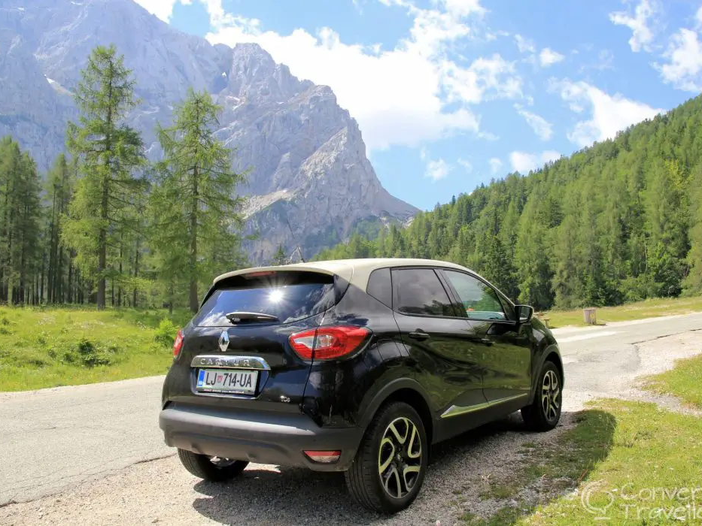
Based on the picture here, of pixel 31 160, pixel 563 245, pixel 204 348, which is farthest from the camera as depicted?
pixel 563 245

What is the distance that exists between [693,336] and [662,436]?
1234 cm

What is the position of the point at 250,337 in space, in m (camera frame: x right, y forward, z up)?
(-0.67, 3.34, -0.51)

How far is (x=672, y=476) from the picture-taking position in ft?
11.2

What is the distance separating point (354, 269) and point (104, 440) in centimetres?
368

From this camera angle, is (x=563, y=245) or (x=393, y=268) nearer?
(x=393, y=268)

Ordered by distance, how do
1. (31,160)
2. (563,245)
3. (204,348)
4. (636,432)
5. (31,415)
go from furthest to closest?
1. (563,245)
2. (31,160)
3. (31,415)
4. (636,432)
5. (204,348)

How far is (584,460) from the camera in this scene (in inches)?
164

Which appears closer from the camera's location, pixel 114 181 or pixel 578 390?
pixel 578 390

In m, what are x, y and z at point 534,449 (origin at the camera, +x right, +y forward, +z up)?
(1.73, 4.60, -1.77)

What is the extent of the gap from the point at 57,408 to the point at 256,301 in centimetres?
527

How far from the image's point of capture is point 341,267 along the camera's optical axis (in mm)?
3559

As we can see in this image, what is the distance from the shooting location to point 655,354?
38.1 ft

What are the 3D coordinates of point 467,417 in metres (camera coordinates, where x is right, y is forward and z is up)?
(0.96, 4.03, -1.28)

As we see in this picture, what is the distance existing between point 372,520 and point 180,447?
146cm

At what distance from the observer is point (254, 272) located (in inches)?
148

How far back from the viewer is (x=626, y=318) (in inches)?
1138

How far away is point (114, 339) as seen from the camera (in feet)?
45.1

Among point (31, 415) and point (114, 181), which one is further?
point (114, 181)

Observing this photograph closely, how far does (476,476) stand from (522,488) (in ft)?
1.36

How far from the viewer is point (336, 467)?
2.98 metres

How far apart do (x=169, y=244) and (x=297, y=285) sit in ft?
75.4

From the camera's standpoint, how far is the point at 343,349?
309 centimetres
